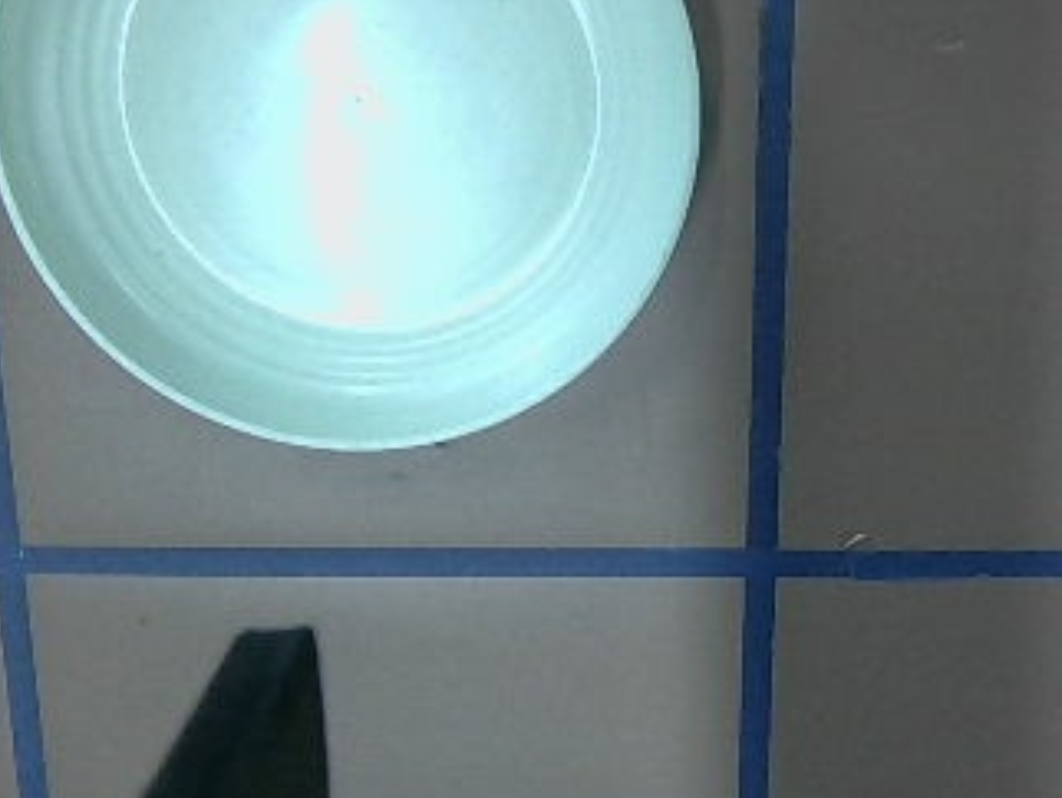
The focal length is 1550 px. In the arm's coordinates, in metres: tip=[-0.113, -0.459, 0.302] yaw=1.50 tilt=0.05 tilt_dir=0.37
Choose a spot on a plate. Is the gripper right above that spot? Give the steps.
Plate: pixel (341, 64)
Where the gripper would land: (711, 153)
Error right in the picture ≈ -0.105 m
Error up in the picture ≈ 0.029 m
Picture right, in the arm's axes = (cos(yaw), sin(yaw)) = (cos(1.50), sin(1.50)) = (0.071, 0.997)
Picture up, in the arm's axes = (-sin(yaw), cos(yaw)) = (-0.997, 0.071)
Move = error right × picture right + error up × picture up = -0.105 × (0.071, 0.997) + 0.029 × (-0.997, 0.071) = (-0.036, -0.103) m
Target = tip + move = (-0.113, -0.459) + (-0.036, -0.103) = (-0.149, -0.562) m
Distance to move = √((-0.036)² + (-0.103)²) = 0.109 m
Lined up (within 0.02 m)? 0.109 ≥ 0.02, so no
